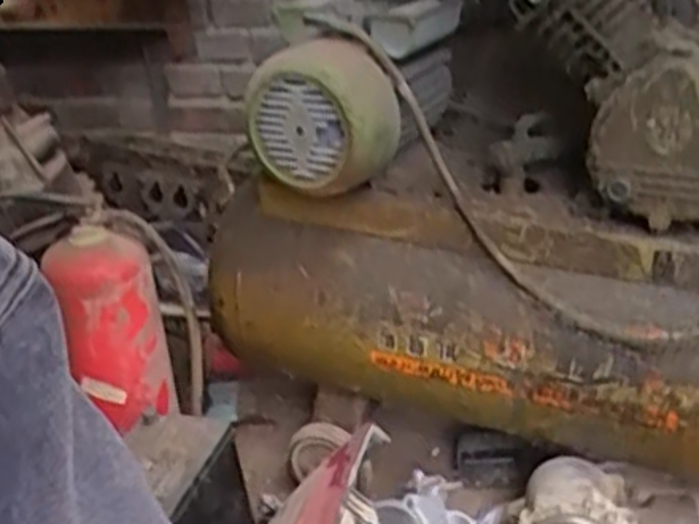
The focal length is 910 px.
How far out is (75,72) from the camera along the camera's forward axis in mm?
1601

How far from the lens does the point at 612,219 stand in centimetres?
87.9

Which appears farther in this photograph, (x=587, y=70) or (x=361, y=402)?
(x=361, y=402)

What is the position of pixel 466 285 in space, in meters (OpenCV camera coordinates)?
(0.123, 0.024, 0.961)

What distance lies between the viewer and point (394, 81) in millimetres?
915

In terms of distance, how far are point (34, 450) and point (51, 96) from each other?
1.461 m

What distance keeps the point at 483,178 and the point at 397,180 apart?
0.098m

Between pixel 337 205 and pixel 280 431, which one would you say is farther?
pixel 280 431

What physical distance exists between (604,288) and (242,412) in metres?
0.634

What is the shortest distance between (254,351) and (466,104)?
396 mm

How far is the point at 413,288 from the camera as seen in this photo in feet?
3.248

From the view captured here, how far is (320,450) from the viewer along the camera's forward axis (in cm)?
112.2

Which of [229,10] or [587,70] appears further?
[229,10]

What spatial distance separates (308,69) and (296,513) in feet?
1.448

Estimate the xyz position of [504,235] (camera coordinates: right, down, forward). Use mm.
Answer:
(159, -27, 933)

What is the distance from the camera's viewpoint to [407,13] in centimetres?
90.8

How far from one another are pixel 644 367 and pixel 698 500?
1.049 feet

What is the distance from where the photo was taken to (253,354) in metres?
1.119

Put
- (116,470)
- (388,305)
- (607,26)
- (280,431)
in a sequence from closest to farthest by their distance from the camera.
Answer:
(116,470)
(607,26)
(388,305)
(280,431)

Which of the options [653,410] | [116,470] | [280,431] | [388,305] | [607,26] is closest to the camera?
[116,470]

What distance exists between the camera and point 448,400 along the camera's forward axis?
3.302 feet

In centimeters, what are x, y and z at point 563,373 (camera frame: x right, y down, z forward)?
(22.0, 11.5, 93.6)

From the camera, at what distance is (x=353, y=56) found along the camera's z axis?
2.977ft
